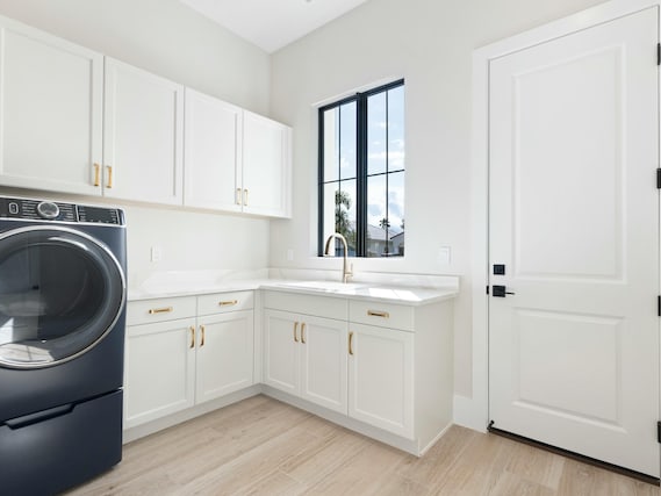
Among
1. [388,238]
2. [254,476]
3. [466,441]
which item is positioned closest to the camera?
[254,476]

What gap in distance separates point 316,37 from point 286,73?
43 centimetres

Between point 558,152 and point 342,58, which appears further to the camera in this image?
point 342,58

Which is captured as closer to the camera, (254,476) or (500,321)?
(254,476)

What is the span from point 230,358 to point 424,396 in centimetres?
132

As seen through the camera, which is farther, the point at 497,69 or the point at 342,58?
the point at 342,58

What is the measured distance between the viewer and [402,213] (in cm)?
279

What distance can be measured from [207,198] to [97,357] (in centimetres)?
133

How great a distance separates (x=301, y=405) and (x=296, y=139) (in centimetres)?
225

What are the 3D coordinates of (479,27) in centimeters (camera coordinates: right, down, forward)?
(93, -138, 231)

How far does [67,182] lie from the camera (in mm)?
2023

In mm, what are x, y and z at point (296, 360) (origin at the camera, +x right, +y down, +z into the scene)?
(-235, 780, 2536)

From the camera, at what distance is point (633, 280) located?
1.82m

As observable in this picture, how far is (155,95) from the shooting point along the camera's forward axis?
240 centimetres

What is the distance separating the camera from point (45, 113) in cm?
193

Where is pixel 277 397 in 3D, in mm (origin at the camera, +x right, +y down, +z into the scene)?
(-401, 1120, 2737)

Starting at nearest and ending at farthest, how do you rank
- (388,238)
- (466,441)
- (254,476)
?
(254,476)
(466,441)
(388,238)

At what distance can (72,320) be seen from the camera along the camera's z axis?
1658mm

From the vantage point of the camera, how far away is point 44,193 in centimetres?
215

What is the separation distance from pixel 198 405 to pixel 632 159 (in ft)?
9.35

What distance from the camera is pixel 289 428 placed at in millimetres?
2301

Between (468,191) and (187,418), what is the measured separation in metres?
2.33

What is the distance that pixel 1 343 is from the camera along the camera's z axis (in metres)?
1.47
